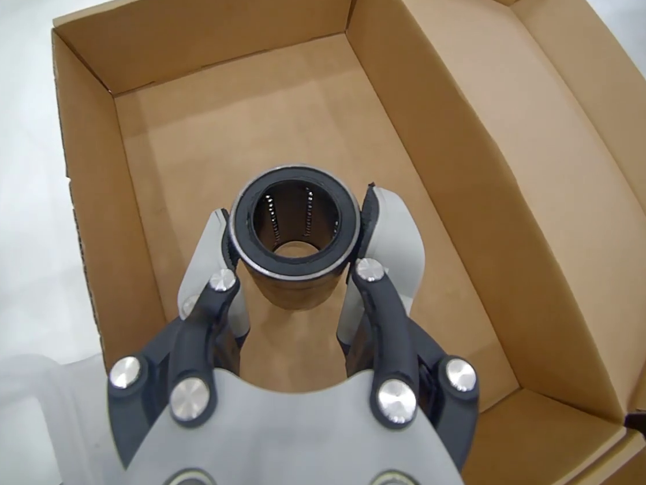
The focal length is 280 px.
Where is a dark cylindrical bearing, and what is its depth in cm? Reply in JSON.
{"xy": [288, 204], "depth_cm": 13.1}
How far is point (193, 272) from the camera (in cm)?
9.6
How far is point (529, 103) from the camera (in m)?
0.182
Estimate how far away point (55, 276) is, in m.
0.179
